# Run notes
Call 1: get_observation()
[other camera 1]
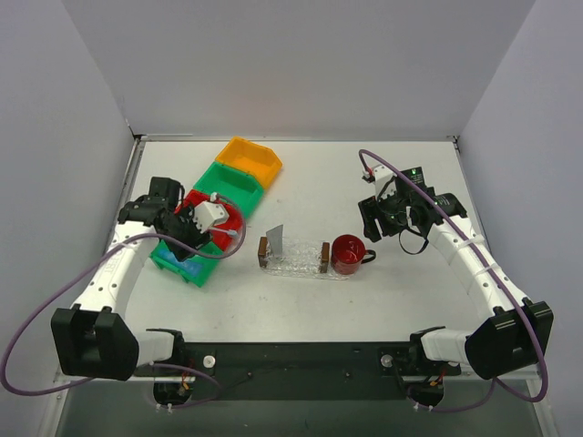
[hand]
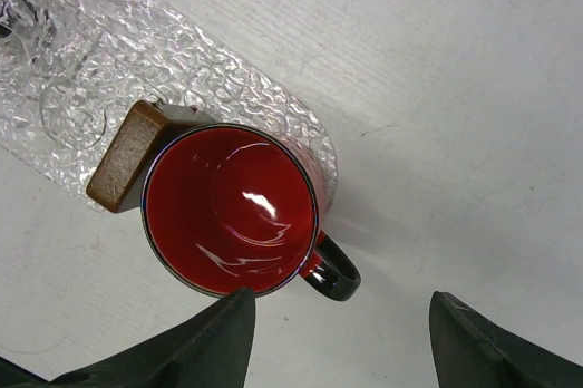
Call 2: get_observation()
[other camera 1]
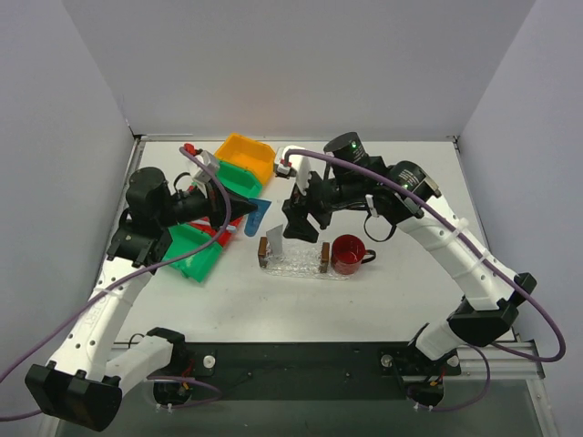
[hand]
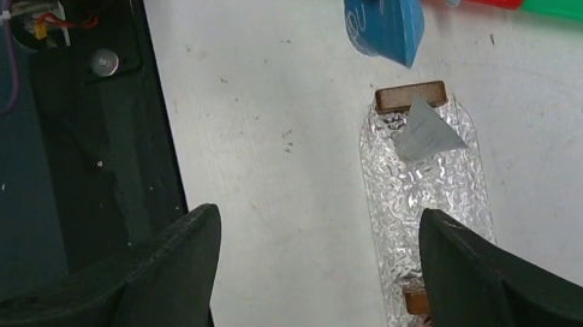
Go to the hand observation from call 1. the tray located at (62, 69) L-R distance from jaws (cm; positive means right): -18.5
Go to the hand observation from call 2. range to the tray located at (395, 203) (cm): 47.1
